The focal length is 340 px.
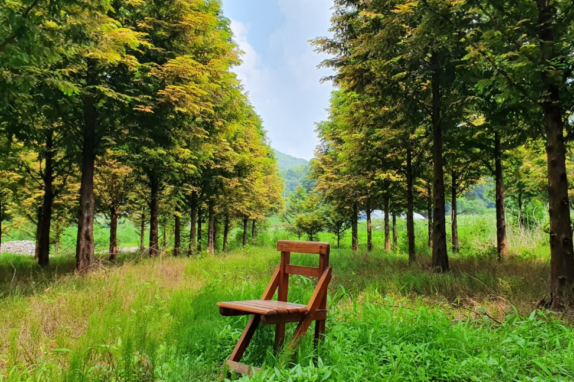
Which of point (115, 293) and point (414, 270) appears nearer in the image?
point (115, 293)

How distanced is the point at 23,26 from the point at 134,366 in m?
4.80

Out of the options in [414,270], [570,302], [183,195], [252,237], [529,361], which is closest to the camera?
[529,361]

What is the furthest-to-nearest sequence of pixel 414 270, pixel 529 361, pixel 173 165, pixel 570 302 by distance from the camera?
1. pixel 173 165
2. pixel 414 270
3. pixel 570 302
4. pixel 529 361

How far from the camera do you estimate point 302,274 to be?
11.4ft

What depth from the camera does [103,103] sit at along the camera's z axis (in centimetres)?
813

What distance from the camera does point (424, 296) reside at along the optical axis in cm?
598

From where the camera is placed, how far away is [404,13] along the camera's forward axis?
732cm

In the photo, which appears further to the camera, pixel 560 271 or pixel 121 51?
pixel 121 51

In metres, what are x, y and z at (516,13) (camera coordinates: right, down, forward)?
(3.76, -2.91, 5.63)

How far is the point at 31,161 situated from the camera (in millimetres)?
10607

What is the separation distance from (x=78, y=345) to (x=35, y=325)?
125cm

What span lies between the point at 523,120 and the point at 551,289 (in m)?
3.19

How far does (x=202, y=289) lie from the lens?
495 centimetres

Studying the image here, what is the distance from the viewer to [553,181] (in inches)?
201

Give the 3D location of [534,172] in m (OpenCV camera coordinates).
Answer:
(8.53, -0.63, 11.86)

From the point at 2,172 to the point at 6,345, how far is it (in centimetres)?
871

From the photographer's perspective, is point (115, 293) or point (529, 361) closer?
point (529, 361)

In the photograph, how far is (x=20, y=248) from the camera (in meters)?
29.6

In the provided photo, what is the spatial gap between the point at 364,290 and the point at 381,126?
243 inches

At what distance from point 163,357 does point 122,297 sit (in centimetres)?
188

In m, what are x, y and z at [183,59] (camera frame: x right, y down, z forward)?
(-2.51, -3.20, 8.29)

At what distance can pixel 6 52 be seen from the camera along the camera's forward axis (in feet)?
15.7
